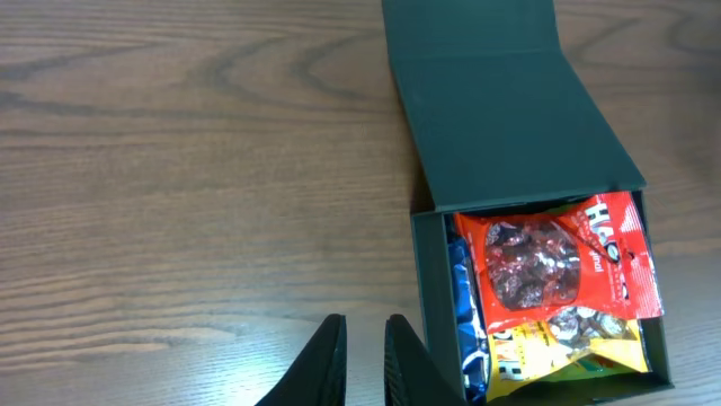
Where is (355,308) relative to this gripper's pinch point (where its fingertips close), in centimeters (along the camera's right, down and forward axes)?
(-0.7, 7.0, 26.7)

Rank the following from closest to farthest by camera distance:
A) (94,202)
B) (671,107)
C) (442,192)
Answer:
(442,192) < (94,202) < (671,107)

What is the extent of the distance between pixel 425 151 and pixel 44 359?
0.382m

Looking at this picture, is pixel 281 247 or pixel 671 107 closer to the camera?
pixel 281 247

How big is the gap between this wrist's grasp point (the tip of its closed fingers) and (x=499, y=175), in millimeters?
260

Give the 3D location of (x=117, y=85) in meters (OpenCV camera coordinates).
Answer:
(-0.232, -0.112, 0.343)

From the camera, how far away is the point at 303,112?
0.367 metres

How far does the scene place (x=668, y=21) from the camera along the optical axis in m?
0.440

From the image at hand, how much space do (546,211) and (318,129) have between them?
23.7 centimetres

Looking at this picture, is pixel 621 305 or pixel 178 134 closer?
pixel 621 305

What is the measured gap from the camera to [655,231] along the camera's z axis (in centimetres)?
41.8

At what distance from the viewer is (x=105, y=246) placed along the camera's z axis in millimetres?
332

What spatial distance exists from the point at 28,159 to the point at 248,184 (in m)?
0.194

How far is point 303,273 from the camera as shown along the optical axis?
357 mm

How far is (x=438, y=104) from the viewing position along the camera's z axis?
13.96 inches

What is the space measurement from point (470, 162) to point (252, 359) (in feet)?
0.889

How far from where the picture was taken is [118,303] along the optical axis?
0.331 meters

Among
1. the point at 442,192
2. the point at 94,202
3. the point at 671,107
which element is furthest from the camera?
the point at 671,107

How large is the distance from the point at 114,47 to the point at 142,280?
221 mm

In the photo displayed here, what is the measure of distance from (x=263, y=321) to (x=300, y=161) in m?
0.158

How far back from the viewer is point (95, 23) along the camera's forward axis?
1.127 feet

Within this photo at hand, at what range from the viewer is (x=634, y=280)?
31.2cm

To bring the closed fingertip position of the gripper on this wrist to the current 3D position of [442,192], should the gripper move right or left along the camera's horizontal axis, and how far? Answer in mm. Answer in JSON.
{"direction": "right", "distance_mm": 67}

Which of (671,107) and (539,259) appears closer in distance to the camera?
(539,259)

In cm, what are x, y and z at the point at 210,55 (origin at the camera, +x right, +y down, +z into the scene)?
(-15.0, -14.5, 35.7)

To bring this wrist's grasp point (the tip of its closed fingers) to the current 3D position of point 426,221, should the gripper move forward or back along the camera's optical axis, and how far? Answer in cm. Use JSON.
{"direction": "forward", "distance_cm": 24.7}

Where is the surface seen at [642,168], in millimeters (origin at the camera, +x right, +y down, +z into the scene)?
(325, -40, 421)
